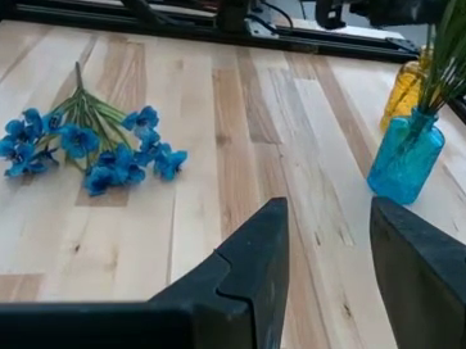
Input: how much left or right till im lined up with the teal vase near (405, 163)
Answer in inches.
Output: 4.5 inches right
Input: If the hand keeps moving straight where it points, how far until the fingertips are level with the teal vase near (405, 163) in inches?
Output: Around 12.7 inches
